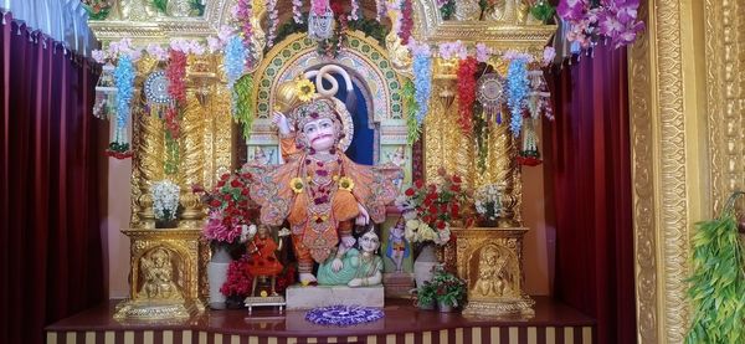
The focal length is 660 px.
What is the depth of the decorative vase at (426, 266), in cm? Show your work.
Endpoints: (433, 245), (416, 287)
Physical size ≈ 41.2 cm
Apparent size = √((433 - 416)² + (287 - 245)²) = 45 px
Depth = focal length · physical size / apparent size = 660 · 41.2 / 45 = 604.3 cm
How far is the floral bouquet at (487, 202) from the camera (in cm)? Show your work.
Endpoints: (490, 183), (490, 220)
Physical size ≈ 32.9 cm
Apparent size = 220 - 183 = 37 px
Depth = focal length · physical size / apparent size = 660 · 32.9 / 37 = 586.9 cm
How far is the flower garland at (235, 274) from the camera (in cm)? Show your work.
Endpoints: (242, 257), (242, 297)
Physical size ≈ 34.7 cm
Apparent size = 297 - 257 = 40 px
Depth = focal length · physical size / apparent size = 660 · 34.7 / 40 = 572.6 cm
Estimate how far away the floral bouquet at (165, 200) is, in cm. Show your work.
Endpoints: (165, 179), (165, 221)
Physical size ≈ 36.7 cm
Apparent size = 221 - 179 = 42 px
Depth = focal length · physical size / apparent size = 660 · 36.7 / 42 = 576.7 cm
